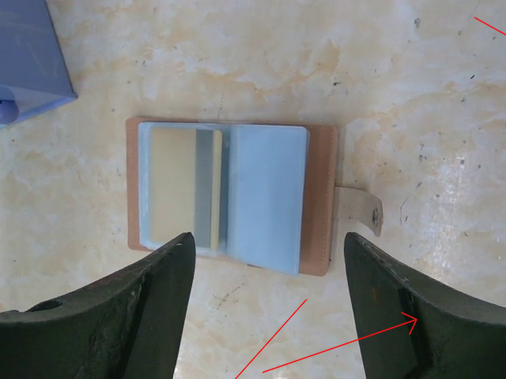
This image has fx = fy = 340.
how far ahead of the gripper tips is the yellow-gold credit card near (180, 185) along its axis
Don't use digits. Three inches.
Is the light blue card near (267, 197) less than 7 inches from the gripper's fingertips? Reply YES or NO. YES.
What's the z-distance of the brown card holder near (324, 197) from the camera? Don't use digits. Nine inches.
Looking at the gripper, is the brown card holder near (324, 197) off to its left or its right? Right.
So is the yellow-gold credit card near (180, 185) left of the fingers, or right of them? Left.
